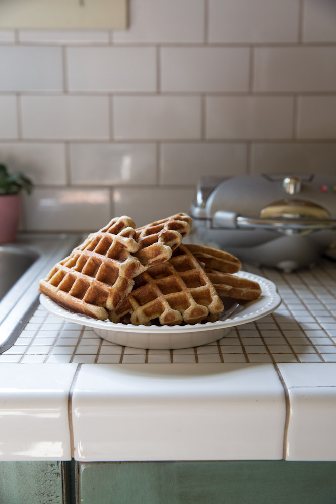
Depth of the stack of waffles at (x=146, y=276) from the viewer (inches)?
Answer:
27.7 inches
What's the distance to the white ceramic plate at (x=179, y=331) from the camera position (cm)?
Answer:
64.1 centimetres
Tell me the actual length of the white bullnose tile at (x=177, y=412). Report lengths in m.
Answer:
0.175 metres
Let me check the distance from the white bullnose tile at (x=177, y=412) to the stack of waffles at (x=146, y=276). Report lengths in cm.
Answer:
14.6 centimetres
